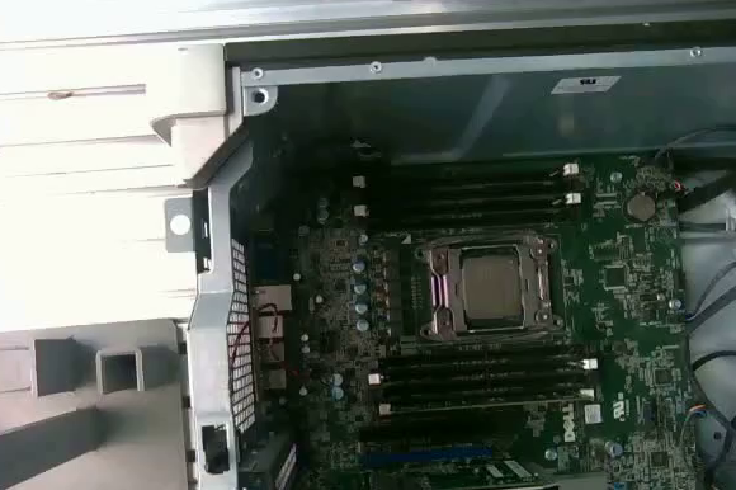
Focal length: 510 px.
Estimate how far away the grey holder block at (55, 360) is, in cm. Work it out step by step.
Physical span ~ 3.7 cm
Opposite edges: (55, 339), (55, 392)
Span in the image = 392 - 339 = 53 px
Depth = focal length * physical span / span in the image = 510 * 3.7 / 53 = 35.6 cm
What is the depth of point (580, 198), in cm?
34.5
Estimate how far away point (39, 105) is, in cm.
37.7
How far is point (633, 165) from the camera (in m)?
0.365
